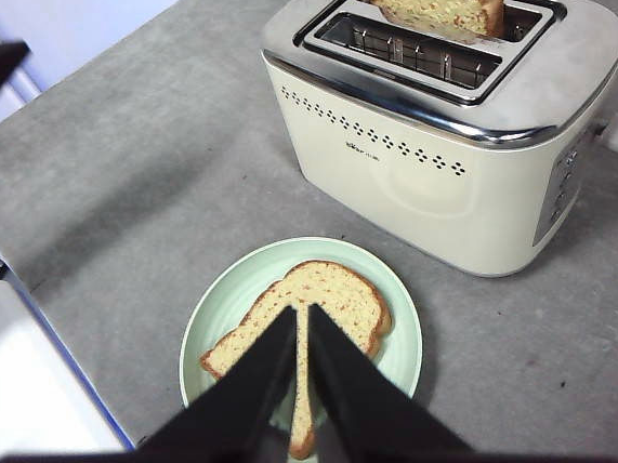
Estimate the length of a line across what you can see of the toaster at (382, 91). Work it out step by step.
Physical span ≈ 24.9 cm
Edge pixels: (261, 55), (587, 154)
Span in pixels = sqrt((587 - 261)^2 + (154 - 55)^2) = 341 px
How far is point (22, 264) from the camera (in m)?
0.555
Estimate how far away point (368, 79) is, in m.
0.335
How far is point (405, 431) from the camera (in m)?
0.070
